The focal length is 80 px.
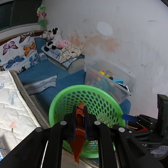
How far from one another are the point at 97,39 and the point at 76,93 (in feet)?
2.34

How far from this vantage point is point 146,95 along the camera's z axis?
2.184ft

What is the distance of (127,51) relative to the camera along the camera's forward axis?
639 mm

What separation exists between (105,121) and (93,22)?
93.0 centimetres

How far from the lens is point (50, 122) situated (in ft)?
0.58

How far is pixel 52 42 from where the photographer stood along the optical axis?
3.099 ft

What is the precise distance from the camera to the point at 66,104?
1.064ft

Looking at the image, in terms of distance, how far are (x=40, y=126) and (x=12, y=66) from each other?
919 mm

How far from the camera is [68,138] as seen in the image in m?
0.06

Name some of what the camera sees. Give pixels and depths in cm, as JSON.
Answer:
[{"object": "blue mat", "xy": [48, 76], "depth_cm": 80.1}]

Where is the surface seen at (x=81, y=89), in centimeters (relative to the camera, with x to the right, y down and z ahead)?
(-0.8, 2.1, 32.4)

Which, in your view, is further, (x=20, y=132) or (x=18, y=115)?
(x=18, y=115)

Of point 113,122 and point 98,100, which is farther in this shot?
point 98,100

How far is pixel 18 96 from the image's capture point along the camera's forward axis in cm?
21.1

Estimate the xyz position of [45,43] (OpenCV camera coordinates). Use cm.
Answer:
(-59.6, -65.1, 102.1)

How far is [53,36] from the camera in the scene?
35.98 inches

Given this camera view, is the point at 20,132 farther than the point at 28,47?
No

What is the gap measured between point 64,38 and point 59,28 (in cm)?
20.4
